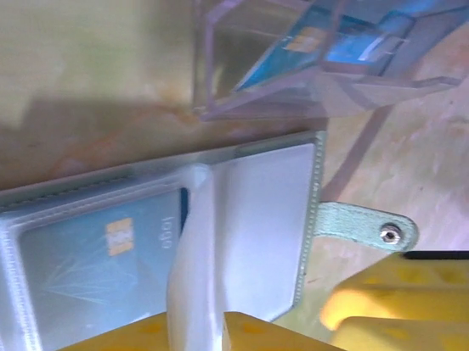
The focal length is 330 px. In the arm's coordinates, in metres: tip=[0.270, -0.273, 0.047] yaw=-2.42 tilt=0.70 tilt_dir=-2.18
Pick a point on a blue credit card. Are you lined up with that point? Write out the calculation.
Blue credit card: at (98, 266)
Where the gripper would land if lowered straight down: (155, 270)
Error right in the picture ≈ -0.020 m
Error up in the picture ≈ 0.009 m
Picture right, in the arm's axes = (cos(yaw), sin(yaw)) = (cos(-2.42), sin(-2.42)) = (-0.751, -0.661)
Picture up, in the arm's axes = (-sin(yaw), cos(yaw)) = (0.661, -0.751)
Move = error right · picture right + error up · picture up = -0.020 · (-0.751, -0.661) + 0.009 · (0.661, -0.751) = (0.021, 0.006) m
New position = tip + move = (0.270, -0.273) + (0.021, 0.006) = (0.291, -0.267) m
Distance to move = √(0.021² + 0.006²) = 0.022 m
Lined up (within 0.02 m)? 0.022 ≥ 0.02, so no
